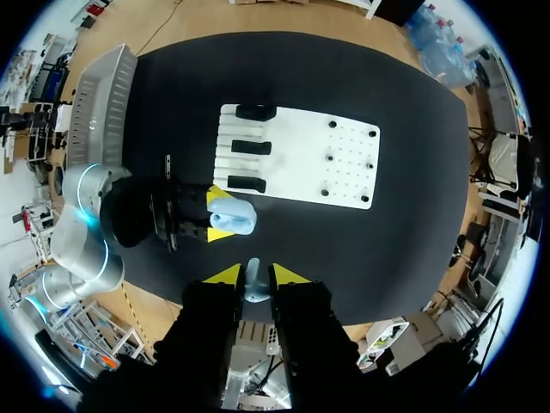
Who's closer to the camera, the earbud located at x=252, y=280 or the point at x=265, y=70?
The earbud located at x=252, y=280

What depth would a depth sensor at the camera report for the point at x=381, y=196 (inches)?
12in

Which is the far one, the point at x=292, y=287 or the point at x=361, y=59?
The point at x=361, y=59

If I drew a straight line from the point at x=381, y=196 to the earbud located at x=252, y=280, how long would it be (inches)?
12in

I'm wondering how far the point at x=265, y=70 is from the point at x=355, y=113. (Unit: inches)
7in

